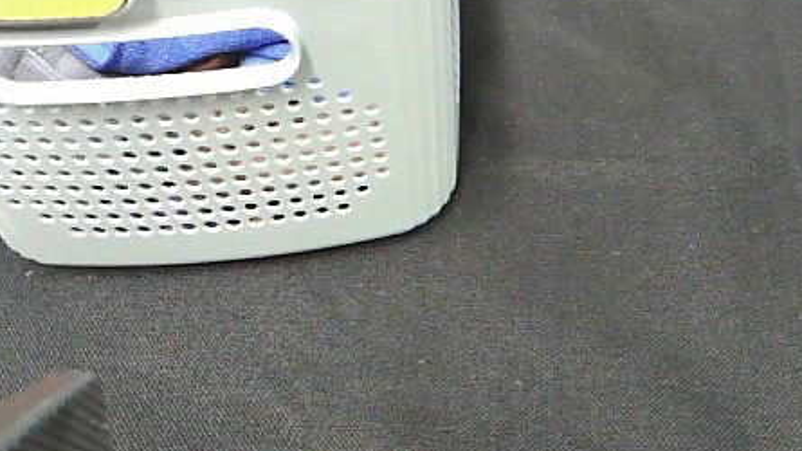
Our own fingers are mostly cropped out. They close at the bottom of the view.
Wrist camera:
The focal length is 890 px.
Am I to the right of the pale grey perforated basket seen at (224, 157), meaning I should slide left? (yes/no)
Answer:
yes
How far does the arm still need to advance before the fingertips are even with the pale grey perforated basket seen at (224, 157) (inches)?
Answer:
10.3 inches
